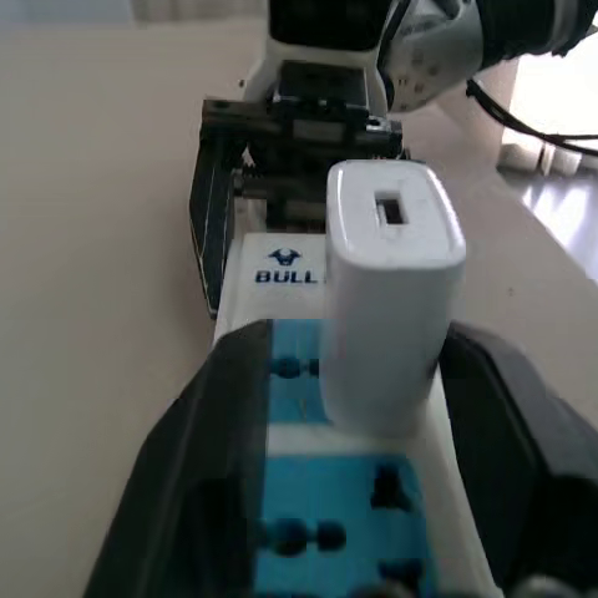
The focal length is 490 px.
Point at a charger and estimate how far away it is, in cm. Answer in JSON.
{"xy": [386, 292], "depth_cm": 8.2}
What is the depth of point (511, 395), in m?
0.074
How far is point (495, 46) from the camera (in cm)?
26.6
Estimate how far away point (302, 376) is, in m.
0.116
